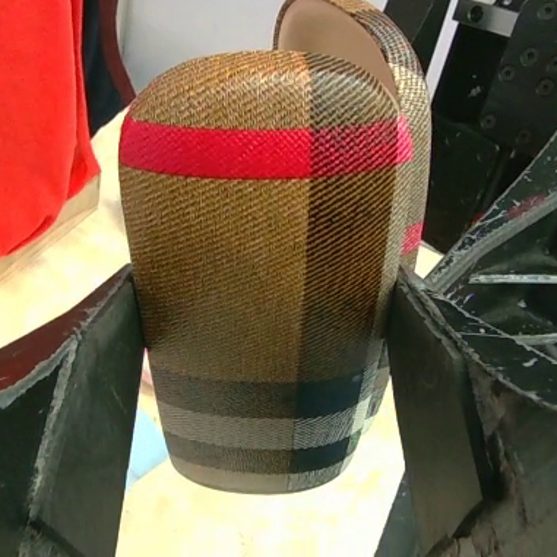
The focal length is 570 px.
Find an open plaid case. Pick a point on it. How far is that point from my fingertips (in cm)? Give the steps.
Where the fingertips would meet: pixel (269, 280), depth ≈ 14.9 cm
Open plaid case: pixel (259, 294), depth ≈ 11.9 cm
Forward = object depth − fingertip depth = 11.9 − 14.9 = -3.0 cm
Right of the fingertips ≈ -0.2 cm
Down from the fingertips ≈ -0.1 cm
Straight-line distance = √(forward² + right² + down²) = √((-3.0)² + (-0.2)² + (-0.1)²) = 3.0 cm
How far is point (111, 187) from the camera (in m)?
0.743
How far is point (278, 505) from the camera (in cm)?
48.2
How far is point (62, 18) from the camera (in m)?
0.435
